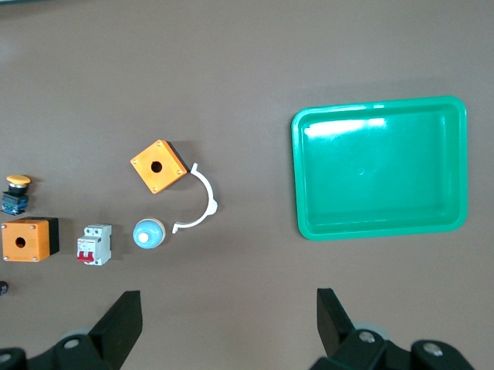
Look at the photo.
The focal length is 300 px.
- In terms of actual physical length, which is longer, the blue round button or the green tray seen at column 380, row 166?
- the green tray
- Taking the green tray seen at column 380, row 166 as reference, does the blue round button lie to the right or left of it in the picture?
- left
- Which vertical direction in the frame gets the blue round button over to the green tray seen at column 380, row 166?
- up
